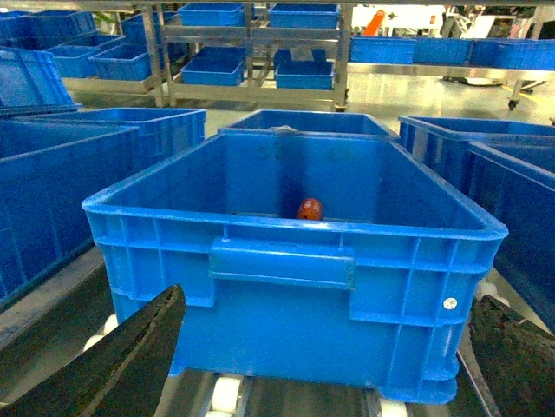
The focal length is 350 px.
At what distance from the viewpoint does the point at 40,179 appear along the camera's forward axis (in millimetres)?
458

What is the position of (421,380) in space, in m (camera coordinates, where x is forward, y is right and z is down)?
(0.296, 0.120, 0.142)

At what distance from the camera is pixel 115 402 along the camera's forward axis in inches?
2.72

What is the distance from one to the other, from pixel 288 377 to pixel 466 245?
19.5 centimetres

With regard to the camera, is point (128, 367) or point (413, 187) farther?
point (413, 187)

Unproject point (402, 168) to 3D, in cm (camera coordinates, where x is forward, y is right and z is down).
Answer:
(52.6, 18.2, -7.1)

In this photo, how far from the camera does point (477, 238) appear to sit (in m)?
0.24

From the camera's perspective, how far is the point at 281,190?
2.249ft

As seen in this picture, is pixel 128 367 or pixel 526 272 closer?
pixel 128 367

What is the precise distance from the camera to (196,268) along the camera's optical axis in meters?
0.28

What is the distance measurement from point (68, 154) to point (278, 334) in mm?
421

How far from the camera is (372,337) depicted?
11.49 inches

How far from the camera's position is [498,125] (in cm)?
102.0

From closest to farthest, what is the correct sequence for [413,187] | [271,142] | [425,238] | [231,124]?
[425,238], [413,187], [271,142], [231,124]

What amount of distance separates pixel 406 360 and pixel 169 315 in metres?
0.27

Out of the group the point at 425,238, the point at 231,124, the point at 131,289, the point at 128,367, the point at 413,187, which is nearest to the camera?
the point at 128,367

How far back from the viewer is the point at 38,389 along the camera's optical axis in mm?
62

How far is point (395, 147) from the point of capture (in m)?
0.60

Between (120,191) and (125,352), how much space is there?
0.896ft

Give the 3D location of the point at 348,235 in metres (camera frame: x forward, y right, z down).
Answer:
(0.249, 0.047, 0.015)

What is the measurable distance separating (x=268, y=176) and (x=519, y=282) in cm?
44.6

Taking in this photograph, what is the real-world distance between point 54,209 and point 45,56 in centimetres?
88.0

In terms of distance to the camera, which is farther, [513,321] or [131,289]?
[131,289]
